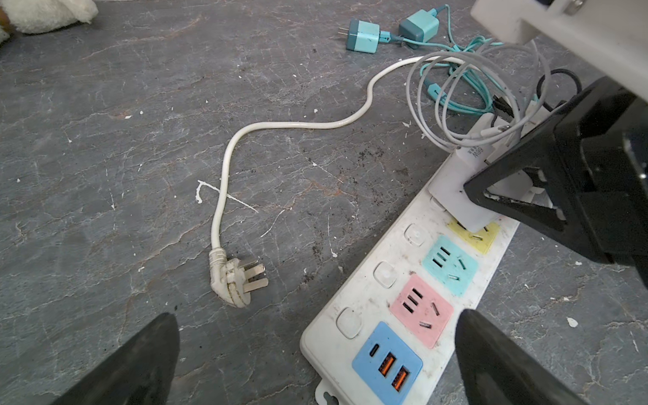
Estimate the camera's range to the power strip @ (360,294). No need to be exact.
Roughly 8 in.
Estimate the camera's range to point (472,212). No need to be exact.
Roughly 9 in.
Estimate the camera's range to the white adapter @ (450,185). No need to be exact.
Roughly 9 in.
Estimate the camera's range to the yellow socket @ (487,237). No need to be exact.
Roughly 9 in.
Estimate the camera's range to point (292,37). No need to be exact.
Roughly 16 in.
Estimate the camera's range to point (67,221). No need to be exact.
Roughly 10 in.
